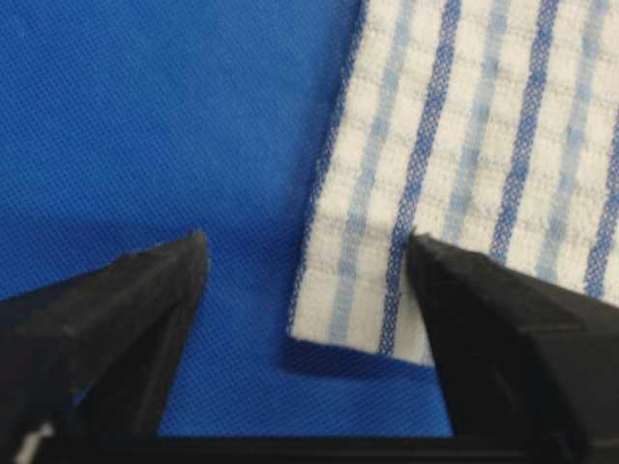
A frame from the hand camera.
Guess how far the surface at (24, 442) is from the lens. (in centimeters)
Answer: about 8.5 centimeters
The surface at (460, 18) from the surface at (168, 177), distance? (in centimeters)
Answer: about 8.7 centimeters
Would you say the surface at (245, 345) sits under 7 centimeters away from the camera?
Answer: no
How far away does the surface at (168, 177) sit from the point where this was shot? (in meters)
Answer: about 0.157 meters
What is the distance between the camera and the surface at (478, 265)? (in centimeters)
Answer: about 13.0 centimeters
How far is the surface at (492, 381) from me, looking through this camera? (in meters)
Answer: about 0.127 meters
